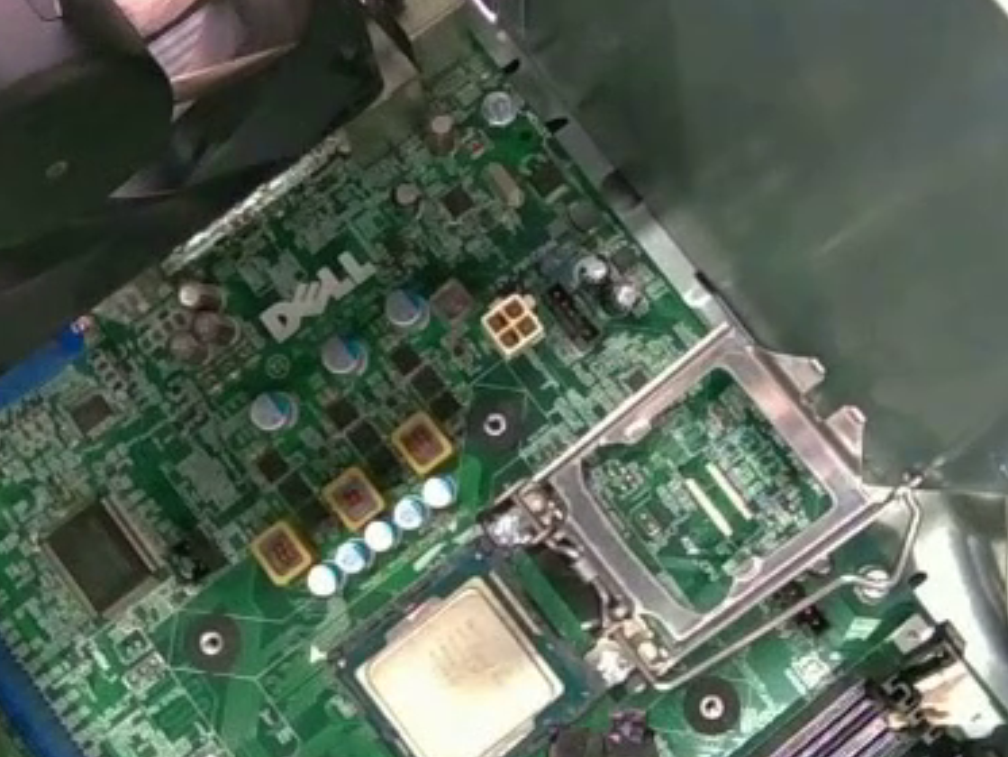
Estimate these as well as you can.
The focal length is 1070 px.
Question: Would the left arm have the shorter reach to the fan near x=28, y=20, if arms stood at the photo's left and right edges?
Answer: yes

Question: If detections are sorted by top-left-origin y in descending order, which comes first, the cpu near x=463, y=677 or the fan near x=28, y=20?
Answer: the cpu

Question: Dragging the mouse pointer from the fan near x=28, y=20 to the cpu near x=463, y=677 in this image, which way would it move, right or left?
Answer: right

Question: To touch the fan near x=28, y=20, would the camera have to travel farther than the cpu near x=463, y=677 is from it?
Answer: no

